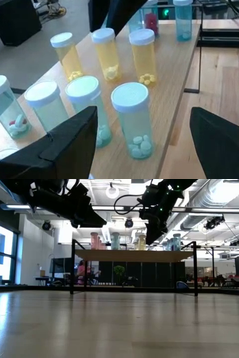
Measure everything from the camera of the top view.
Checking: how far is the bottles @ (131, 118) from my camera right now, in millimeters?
Around 154 millimeters.
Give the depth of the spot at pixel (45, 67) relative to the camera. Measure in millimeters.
Around 2360 millimeters.
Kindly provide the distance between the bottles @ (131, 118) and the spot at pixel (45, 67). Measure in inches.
Around 92.7 inches.
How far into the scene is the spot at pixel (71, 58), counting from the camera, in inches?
Around 10.8 inches.
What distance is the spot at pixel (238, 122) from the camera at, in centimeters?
Around 36.5 centimeters.
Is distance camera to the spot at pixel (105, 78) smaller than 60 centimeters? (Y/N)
Y.
